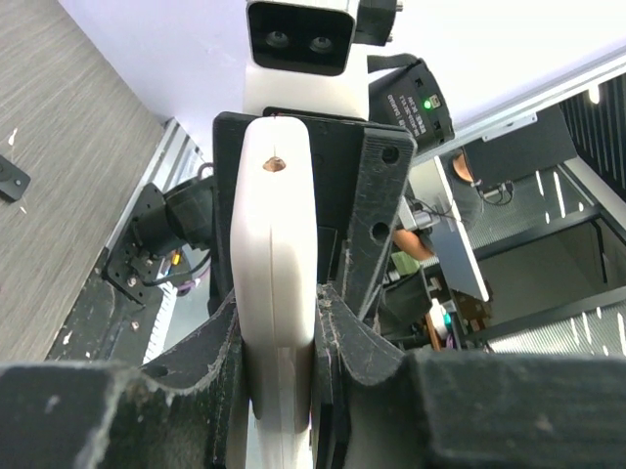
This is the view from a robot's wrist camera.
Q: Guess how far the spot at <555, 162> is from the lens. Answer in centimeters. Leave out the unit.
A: 94.7
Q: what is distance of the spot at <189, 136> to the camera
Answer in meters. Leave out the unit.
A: 0.821
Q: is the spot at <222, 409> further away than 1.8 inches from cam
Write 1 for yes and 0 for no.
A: 1
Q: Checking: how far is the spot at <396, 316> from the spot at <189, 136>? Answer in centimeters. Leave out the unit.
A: 229.5
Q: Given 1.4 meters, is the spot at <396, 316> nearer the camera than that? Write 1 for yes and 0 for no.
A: 0
